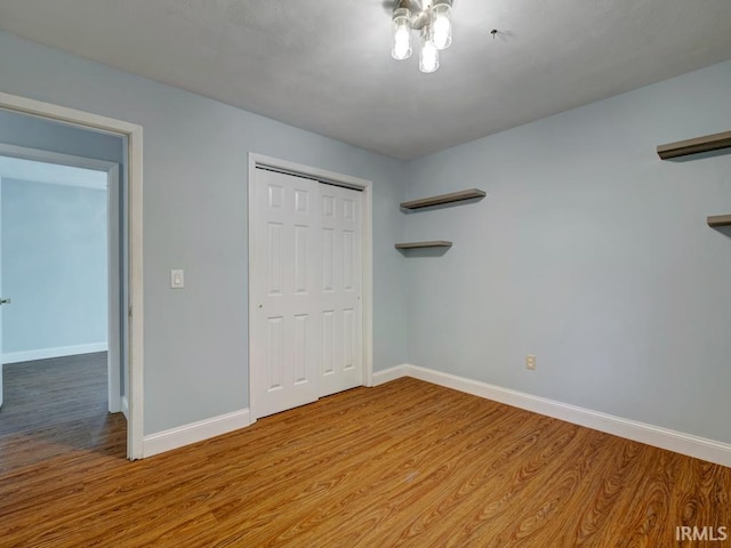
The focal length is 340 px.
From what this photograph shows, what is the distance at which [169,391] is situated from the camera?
7.73 feet

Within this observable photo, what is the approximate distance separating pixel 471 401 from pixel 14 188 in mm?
6567

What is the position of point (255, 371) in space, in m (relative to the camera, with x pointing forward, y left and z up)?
(2.80, 0.92, -0.81)

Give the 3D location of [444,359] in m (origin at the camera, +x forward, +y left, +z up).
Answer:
(3.66, -0.86, -0.92)

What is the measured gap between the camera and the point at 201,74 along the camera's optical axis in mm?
2225

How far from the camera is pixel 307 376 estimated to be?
3.21 meters

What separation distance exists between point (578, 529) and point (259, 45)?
9.94 feet

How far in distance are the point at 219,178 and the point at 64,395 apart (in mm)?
2885

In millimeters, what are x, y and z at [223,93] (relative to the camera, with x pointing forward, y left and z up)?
(2455, 1035, 1317)

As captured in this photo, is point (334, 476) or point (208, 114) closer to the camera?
point (334, 476)

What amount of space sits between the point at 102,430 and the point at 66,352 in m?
3.57

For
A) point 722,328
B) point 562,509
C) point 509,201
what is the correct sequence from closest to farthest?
1. point 562,509
2. point 722,328
3. point 509,201

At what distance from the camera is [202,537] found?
1562 millimetres

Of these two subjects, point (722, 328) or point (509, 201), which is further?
point (509, 201)

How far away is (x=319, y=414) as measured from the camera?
2947 mm

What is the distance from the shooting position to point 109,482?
1979 mm

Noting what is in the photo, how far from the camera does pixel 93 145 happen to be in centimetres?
289

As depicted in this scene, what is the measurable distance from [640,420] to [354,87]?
3131 millimetres

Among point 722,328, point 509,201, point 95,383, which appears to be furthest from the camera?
point 95,383

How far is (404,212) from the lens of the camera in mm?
4051

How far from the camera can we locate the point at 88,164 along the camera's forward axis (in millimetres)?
2875

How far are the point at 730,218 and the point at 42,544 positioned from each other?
391cm

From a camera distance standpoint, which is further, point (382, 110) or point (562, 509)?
point (382, 110)
